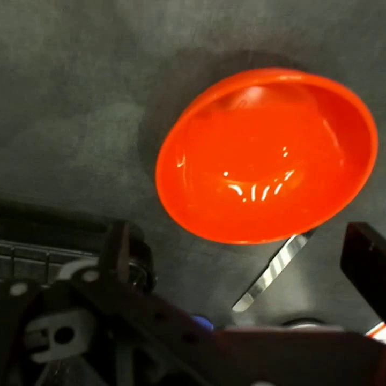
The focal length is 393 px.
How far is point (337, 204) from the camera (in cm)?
28.9
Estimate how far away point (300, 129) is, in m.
0.275
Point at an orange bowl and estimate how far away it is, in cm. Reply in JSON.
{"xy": [266, 158], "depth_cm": 29.1}
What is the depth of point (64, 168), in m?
0.305
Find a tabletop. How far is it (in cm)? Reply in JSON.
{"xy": [36, 113], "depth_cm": 27.1}
